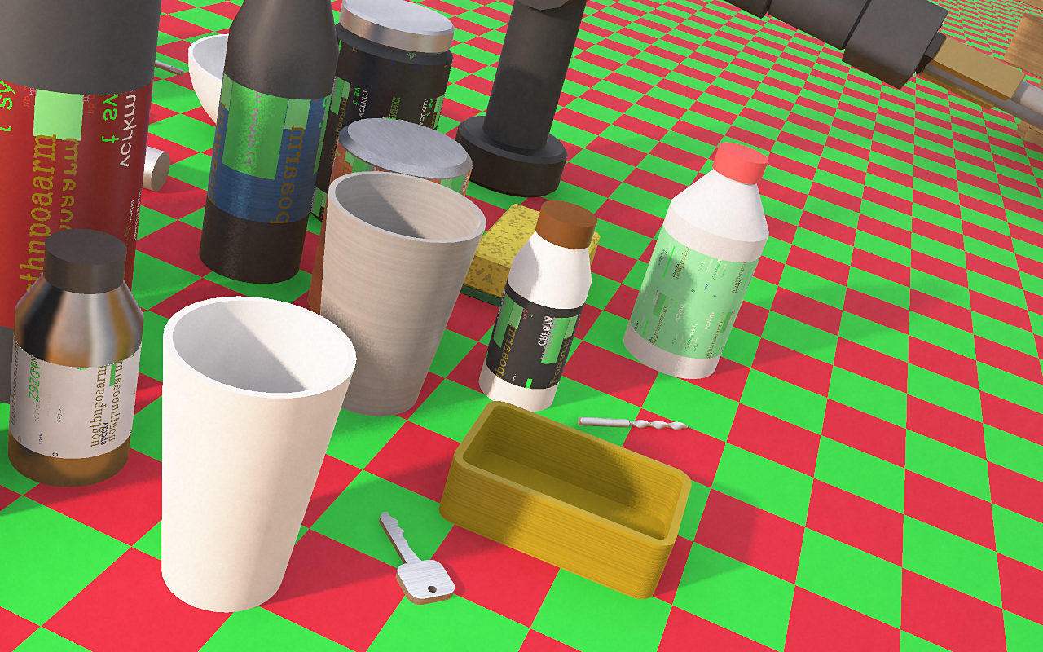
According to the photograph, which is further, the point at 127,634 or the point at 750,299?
the point at 750,299

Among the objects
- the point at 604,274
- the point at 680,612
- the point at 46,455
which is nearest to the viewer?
the point at 46,455

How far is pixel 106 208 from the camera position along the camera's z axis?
18.45 inches

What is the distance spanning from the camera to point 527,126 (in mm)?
865

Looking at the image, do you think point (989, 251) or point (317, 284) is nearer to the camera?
point (317, 284)

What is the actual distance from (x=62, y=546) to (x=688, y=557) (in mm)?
277

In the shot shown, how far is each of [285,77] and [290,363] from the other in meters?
0.222

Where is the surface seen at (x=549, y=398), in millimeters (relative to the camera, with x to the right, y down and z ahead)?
(15, 40, 608)

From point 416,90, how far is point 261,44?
0.133 metres

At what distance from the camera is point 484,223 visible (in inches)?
21.26

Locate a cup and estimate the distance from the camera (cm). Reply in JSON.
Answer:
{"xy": [394, 279], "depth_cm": 51.4}

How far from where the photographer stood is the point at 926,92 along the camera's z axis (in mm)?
1701

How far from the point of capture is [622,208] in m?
0.916

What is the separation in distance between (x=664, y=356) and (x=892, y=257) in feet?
1.313

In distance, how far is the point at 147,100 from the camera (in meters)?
0.469

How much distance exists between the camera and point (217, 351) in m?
0.419

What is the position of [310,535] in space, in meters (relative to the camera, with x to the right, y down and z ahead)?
(-0.090, 0.090, 0.472)

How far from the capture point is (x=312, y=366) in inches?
16.69

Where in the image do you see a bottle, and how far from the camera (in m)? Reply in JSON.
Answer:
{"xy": [701, 267], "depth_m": 0.649}
